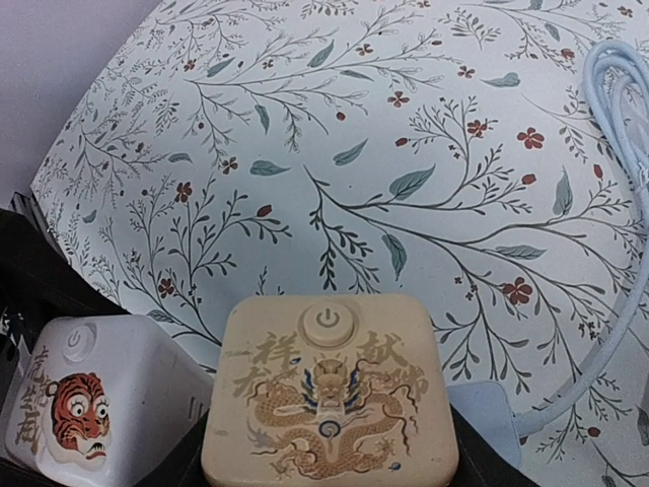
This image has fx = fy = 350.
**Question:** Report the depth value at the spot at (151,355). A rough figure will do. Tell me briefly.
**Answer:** The estimated depth of the spot at (151,355) from the camera is 9 cm.

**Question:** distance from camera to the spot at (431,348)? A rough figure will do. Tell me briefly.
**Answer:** In this image, the depth of the spot at (431,348) is roughly 8 cm.

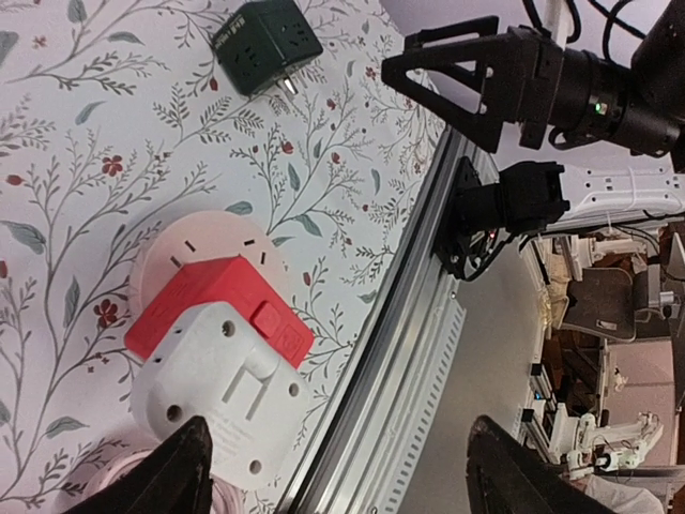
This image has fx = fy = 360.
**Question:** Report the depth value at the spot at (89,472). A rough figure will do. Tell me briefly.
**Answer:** The estimated depth of the spot at (89,472) from the camera is 15 cm.

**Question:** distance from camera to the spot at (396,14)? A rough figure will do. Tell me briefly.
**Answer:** In this image, the depth of the spot at (396,14) is roughly 48 cm.

